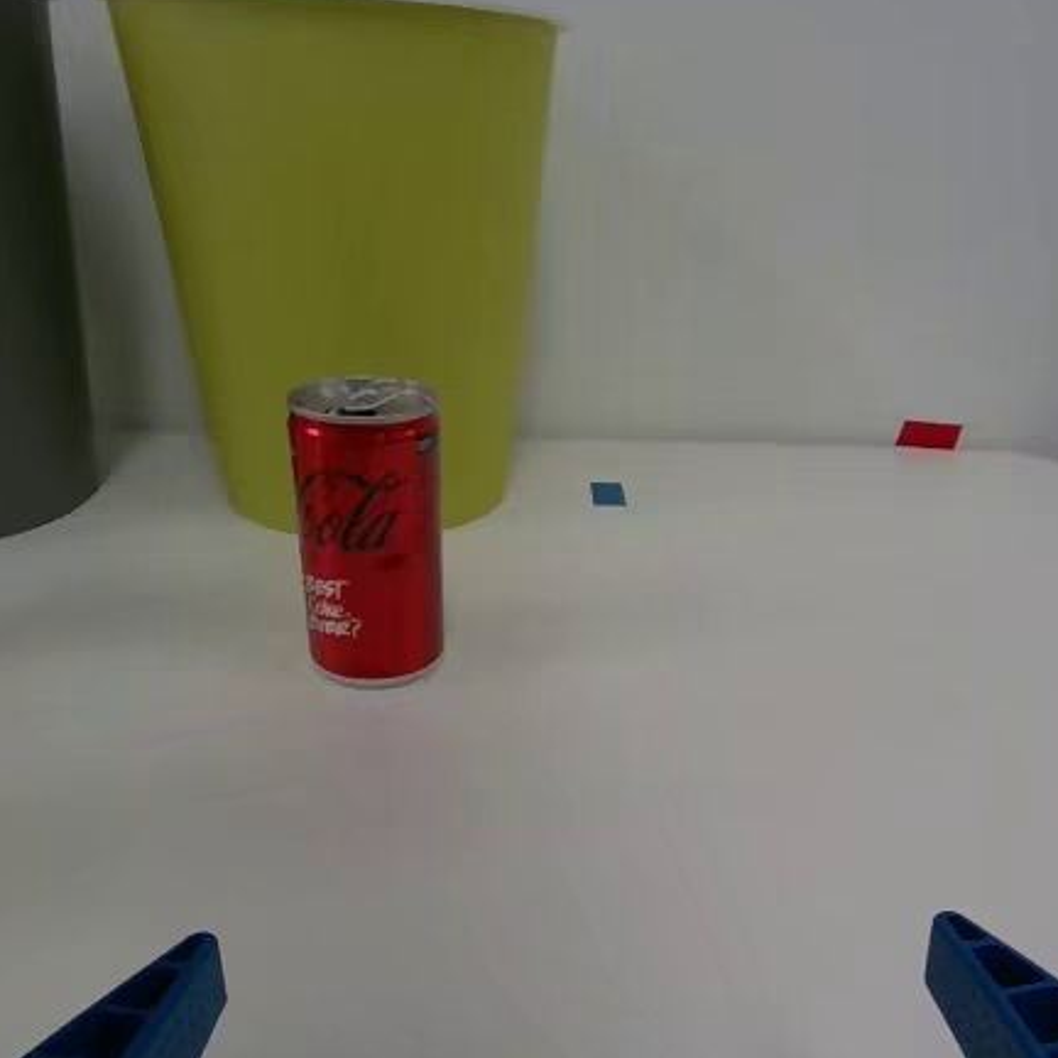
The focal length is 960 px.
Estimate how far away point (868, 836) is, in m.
0.31
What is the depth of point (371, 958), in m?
0.25
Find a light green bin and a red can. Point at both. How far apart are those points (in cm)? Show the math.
Light green bin: at (336, 231), depth ≈ 40.2 cm
Red can: at (366, 535), depth ≈ 32.9 cm
Offset across the image ≈ 14.2 cm
Depth offset = 40.2 − 32.9 = 7.3 cm
Total distance = √(offset across the image² + depth offset²) = √(14.2² + 7.3²) = 16.0 cm
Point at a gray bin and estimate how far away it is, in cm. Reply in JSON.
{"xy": [30, 255], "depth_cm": 43.1}
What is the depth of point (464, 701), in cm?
36.4
